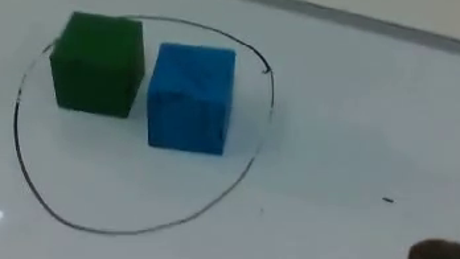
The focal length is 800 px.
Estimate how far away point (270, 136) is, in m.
0.53
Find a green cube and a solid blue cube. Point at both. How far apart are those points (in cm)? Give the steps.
Green cube: pixel (98, 52), depth ≈ 52.1 cm
Solid blue cube: pixel (189, 94), depth ≈ 48.6 cm
Difference in the image plane ≈ 6.4 cm
Depth difference = 52.1 − 48.6 = 3.5 cm
Straight-line distance = √(difference in the image plane² + depth difference²) = √(6.4² + 3.5²) = 7.3 cm
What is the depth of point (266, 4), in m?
0.64
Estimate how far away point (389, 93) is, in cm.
55.8
